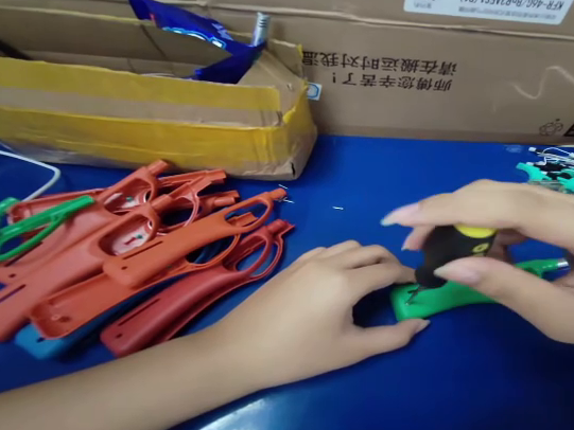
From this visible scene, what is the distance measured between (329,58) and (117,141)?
0.214 meters

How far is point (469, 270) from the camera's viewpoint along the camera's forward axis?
0.117 m

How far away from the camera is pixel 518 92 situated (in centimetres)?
31.2

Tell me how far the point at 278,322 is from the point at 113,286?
5.34 inches

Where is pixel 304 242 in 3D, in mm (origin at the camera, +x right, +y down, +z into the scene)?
(17, 33, 315)

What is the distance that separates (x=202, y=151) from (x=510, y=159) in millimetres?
349

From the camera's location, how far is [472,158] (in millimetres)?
383

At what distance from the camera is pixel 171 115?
0.964 feet

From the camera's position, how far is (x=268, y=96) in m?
0.254

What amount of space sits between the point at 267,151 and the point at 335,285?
0.175 meters

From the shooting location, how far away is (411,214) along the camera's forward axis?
0.114 m

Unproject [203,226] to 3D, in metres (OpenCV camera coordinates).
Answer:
(-0.062, 0.011, 0.310)

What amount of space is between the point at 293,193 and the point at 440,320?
208mm

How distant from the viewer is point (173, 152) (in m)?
0.346

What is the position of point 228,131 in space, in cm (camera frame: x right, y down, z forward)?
(-4.4, -9.0, 29.7)

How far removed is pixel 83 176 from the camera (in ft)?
1.375

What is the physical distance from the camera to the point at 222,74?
0.875 feet
